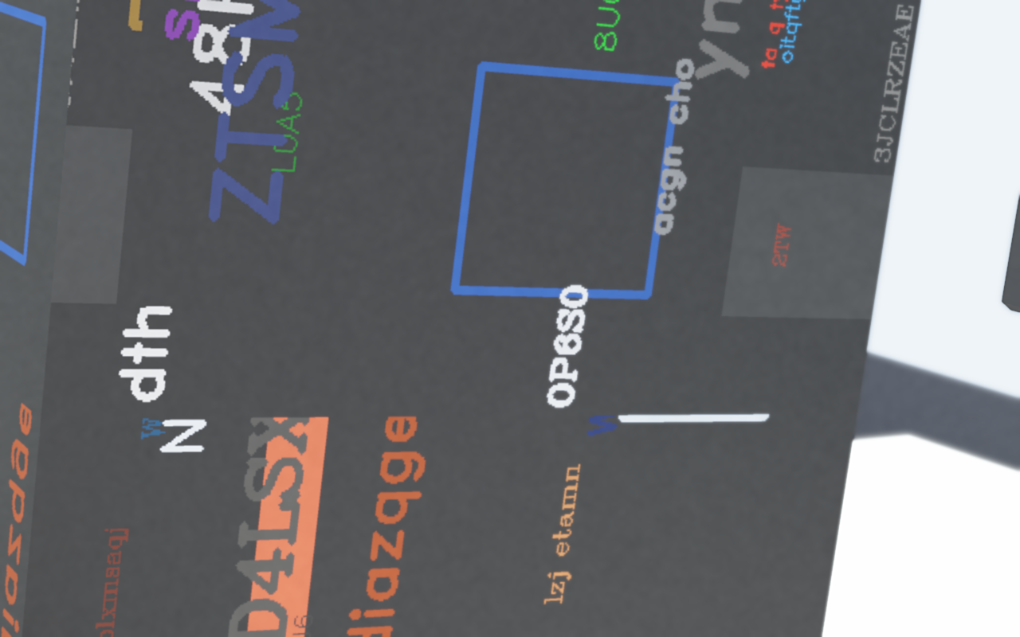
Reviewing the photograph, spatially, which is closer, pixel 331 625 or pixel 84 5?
pixel 84 5

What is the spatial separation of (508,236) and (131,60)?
0.07m

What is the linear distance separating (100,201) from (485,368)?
78 mm

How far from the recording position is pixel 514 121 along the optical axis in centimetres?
38.3

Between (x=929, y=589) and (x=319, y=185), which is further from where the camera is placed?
(x=929, y=589)

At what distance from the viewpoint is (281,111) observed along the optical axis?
0.36 metres

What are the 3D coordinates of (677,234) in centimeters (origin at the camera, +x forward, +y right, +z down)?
(40.5, 3.0, -1.5)

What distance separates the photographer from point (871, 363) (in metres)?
5.78

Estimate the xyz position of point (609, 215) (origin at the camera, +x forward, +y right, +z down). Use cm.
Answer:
(39.7, 1.8, -1.8)

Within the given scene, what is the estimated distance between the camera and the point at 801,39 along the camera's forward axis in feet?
1.34

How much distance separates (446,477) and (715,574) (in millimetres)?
64

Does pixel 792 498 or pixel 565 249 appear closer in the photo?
pixel 565 249

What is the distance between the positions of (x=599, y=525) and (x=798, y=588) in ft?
0.16

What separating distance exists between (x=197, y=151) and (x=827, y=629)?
277 millimetres

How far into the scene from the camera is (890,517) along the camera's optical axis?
27.46 inches

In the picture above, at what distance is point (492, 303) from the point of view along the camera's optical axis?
38.9 cm

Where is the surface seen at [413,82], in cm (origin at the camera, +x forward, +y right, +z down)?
(37.3, -1.6, -3.9)

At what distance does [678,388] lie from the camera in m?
0.41

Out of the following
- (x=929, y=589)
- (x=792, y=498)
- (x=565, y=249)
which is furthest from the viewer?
(x=929, y=589)

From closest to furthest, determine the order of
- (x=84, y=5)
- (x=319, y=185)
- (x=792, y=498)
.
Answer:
1. (x=84, y=5)
2. (x=319, y=185)
3. (x=792, y=498)

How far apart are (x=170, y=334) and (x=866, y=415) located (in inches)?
191.21

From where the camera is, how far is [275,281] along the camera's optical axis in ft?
1.21

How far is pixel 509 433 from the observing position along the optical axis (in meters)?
0.40
